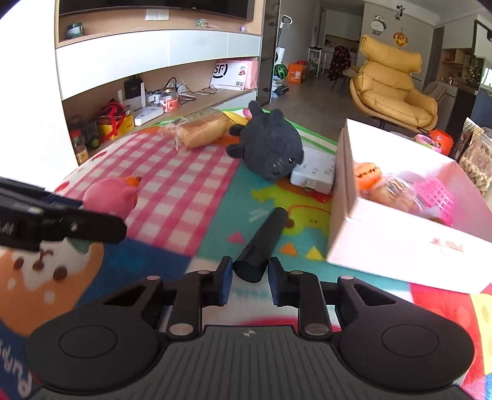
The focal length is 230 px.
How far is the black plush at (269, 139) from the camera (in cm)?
24.9
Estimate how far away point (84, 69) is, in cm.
54.9
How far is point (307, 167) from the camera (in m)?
0.262
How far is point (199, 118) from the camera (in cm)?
31.4
